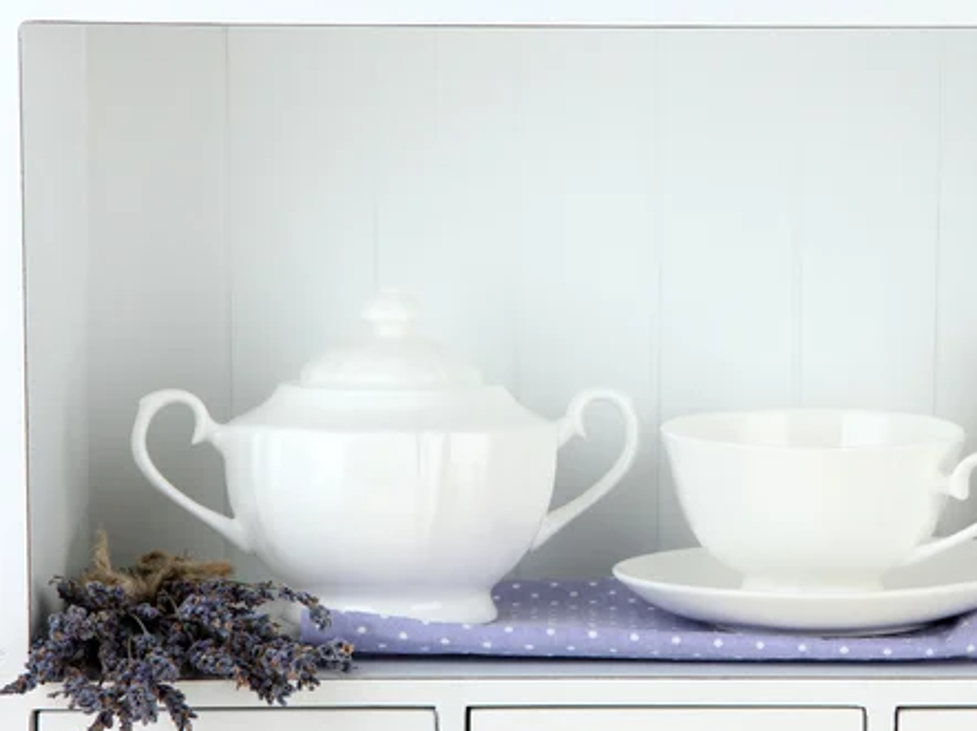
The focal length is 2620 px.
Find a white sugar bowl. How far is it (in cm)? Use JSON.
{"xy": [390, 473], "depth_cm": 90.8}
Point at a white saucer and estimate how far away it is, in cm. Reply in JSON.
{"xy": [830, 610], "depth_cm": 90.9}
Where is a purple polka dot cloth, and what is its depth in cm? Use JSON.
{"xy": [653, 632], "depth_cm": 90.8}
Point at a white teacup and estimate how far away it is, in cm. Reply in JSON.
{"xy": [825, 493], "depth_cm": 90.8}
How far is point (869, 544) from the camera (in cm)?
91.6
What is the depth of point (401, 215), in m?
1.036
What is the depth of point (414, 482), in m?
0.910
